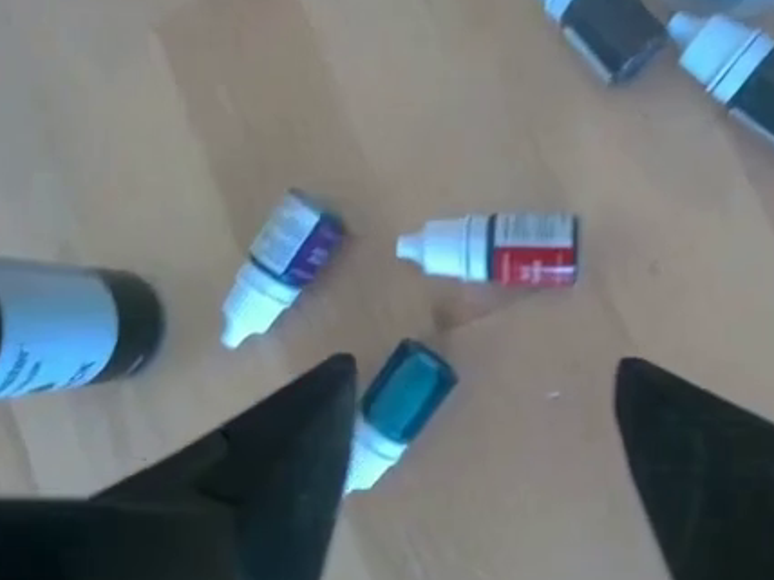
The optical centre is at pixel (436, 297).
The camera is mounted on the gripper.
Give the 3D coordinates of the purple-labelled bottle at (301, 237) relative to the camera origin, in centimetres, with the axis convention x right, y down, z forward.
[-3.6, -1.5, 15.8]
